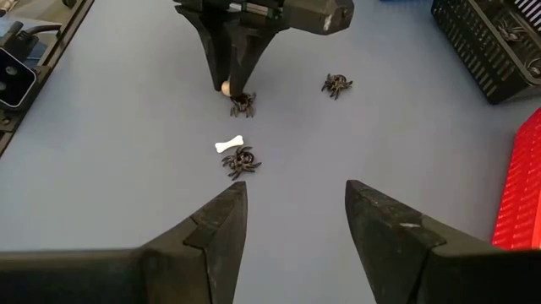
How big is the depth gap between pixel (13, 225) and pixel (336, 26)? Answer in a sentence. The gap is 4.9 centimetres.
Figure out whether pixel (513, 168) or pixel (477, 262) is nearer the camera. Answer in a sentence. Pixel (477, 262) is in front.
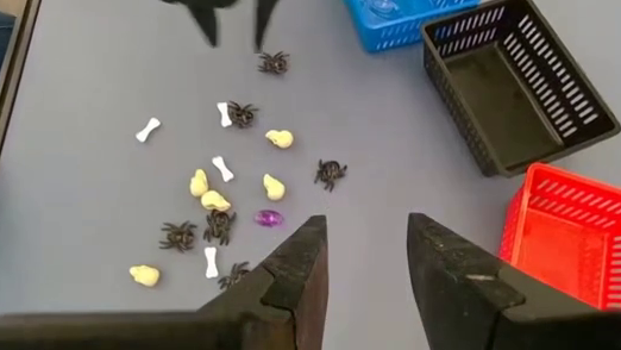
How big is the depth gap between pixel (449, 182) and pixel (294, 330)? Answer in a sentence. The gap is 28.6 centimetres.
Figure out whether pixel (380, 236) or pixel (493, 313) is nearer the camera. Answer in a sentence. Pixel (493, 313) is in front.
